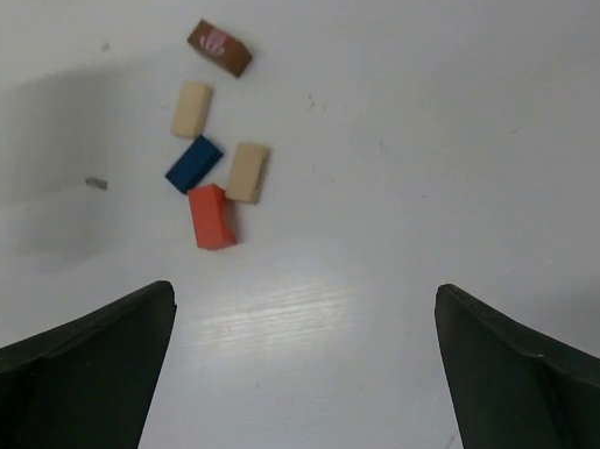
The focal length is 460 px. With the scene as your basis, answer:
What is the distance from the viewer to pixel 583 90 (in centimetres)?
40.1

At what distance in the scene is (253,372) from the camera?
1.439 ft

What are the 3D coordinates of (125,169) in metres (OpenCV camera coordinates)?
(-0.194, -0.061, 0.518)

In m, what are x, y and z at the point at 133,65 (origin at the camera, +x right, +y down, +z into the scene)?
(-0.193, -0.184, 0.540)

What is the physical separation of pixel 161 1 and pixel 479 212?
0.432 m

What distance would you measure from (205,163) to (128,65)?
0.560ft

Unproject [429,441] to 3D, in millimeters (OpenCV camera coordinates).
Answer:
(112, 189, 386)

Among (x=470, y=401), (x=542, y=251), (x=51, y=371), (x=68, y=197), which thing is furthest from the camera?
(x=68, y=197)

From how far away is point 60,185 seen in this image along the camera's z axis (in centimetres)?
53.8

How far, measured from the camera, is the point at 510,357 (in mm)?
87

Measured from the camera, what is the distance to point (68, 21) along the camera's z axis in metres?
0.578

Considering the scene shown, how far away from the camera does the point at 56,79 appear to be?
0.567 meters

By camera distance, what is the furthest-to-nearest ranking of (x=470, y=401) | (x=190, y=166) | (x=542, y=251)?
(x=190, y=166)
(x=542, y=251)
(x=470, y=401)

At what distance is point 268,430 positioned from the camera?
1.395 ft

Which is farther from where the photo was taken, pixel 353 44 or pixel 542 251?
pixel 353 44

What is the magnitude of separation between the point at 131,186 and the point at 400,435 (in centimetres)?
37.6

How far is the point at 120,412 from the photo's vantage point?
0.367 feet

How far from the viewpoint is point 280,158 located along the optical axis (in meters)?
0.470

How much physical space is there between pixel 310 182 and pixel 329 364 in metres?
0.177

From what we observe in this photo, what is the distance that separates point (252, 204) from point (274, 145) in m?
0.065

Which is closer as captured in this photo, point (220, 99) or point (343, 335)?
point (343, 335)

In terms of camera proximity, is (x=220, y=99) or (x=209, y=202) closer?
(x=209, y=202)
